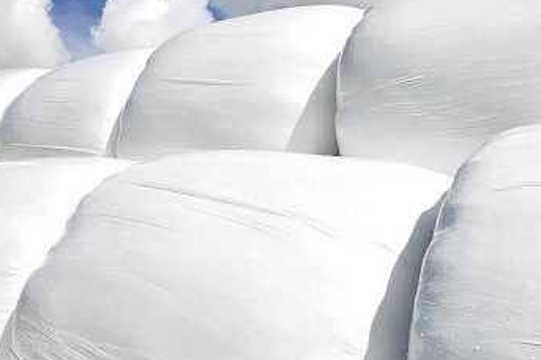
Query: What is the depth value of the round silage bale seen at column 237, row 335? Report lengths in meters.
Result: 1.8 m
